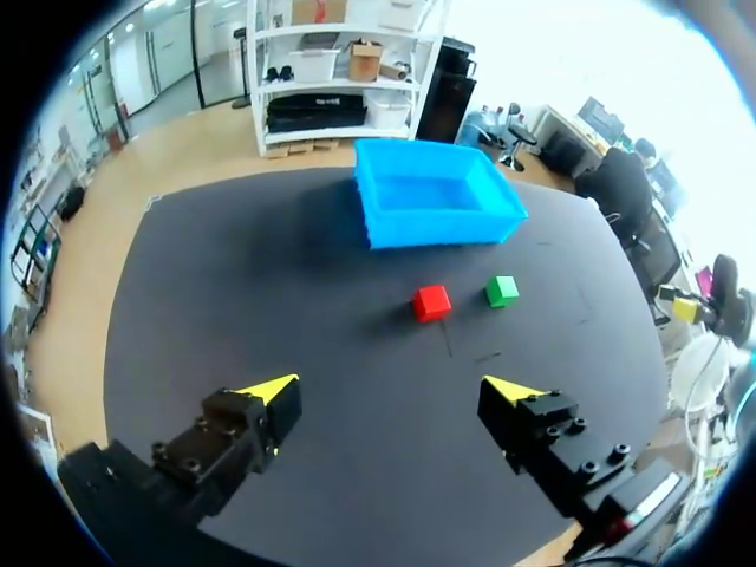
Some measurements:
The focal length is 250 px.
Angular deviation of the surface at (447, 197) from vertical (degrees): 88
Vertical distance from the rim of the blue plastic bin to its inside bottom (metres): 0.066
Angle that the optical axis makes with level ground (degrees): 60
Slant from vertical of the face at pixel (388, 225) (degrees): 5
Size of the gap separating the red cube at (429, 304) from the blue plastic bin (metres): 0.071
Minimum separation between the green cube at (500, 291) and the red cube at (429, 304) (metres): 0.072
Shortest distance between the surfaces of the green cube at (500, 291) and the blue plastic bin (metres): 0.064
